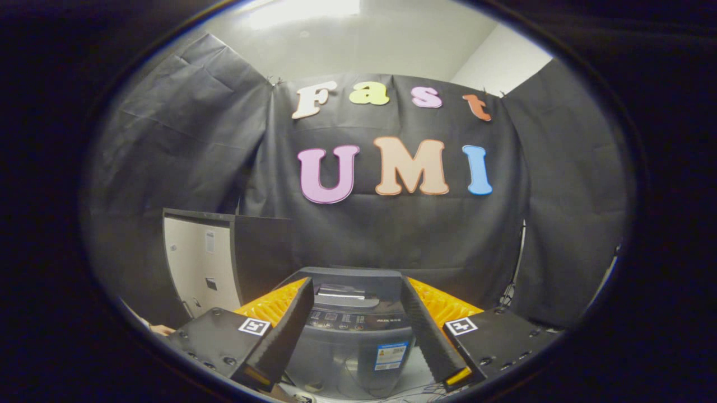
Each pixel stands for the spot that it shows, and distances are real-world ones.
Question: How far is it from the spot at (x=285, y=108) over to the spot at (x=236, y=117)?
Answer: 30.4 centimeters.

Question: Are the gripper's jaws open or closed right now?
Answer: Open

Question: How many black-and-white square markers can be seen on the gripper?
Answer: Two

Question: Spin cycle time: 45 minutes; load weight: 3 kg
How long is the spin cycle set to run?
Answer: 45 minutes

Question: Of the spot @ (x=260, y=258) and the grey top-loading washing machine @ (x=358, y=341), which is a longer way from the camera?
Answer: The spot @ (x=260, y=258).

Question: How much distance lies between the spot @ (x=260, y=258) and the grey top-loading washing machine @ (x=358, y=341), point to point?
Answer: 31.9 centimeters.

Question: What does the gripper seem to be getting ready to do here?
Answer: Operate the washing machine, perhaps

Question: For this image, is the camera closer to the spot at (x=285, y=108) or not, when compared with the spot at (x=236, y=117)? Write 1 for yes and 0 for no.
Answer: 0

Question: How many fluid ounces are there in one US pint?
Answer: There are 16 US fluid ounces in one US pint.

